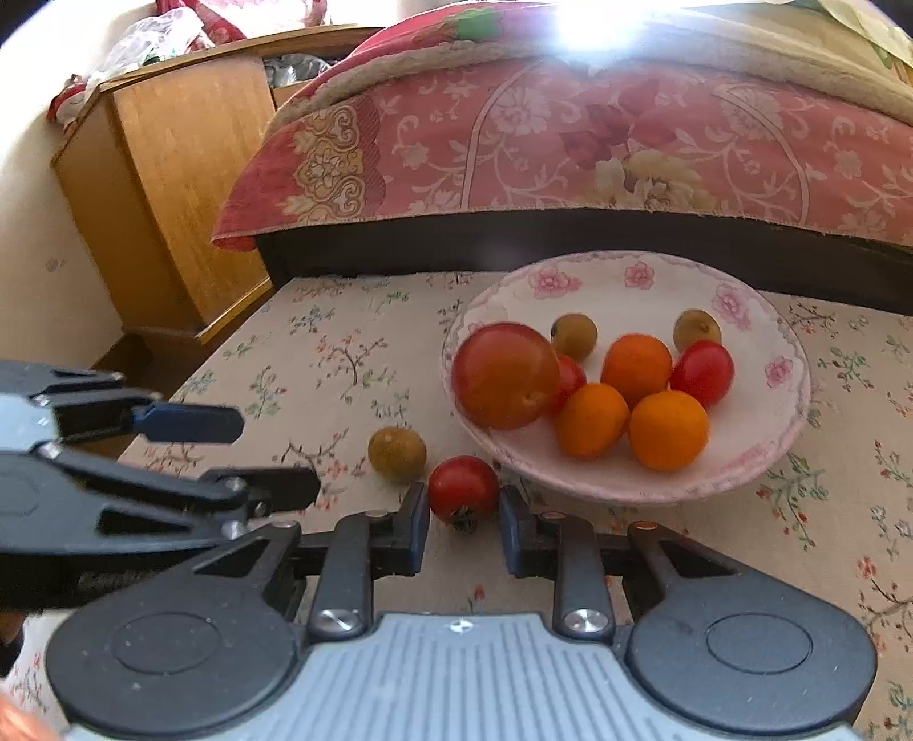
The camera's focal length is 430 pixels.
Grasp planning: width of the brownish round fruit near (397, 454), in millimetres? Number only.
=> 27
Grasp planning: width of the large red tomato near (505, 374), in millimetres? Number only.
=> 43
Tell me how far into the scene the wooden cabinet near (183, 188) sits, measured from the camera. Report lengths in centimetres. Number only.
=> 55.9
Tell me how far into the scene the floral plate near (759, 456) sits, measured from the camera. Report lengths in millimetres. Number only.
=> 129
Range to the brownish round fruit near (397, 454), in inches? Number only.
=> 7.3
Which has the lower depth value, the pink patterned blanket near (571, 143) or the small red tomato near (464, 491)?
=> small red tomato
